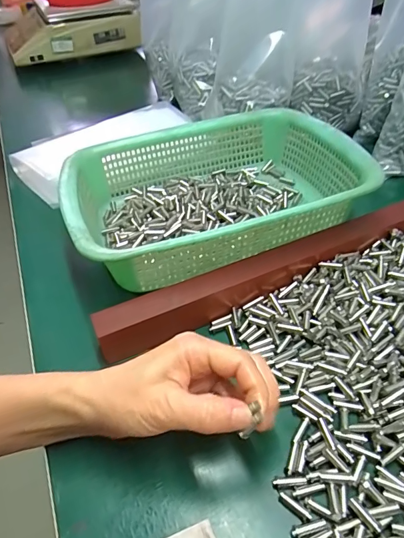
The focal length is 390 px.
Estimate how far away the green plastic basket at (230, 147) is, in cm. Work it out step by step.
Edges: (68, 233), (376, 161)
True size ≈ 34.6 cm
Apparent size = √((376 - 68)² + (233 - 161)²) = 316 px
Depth = focal length · true size / apparent size = 390 · 34.6 / 316 = 42.7 cm
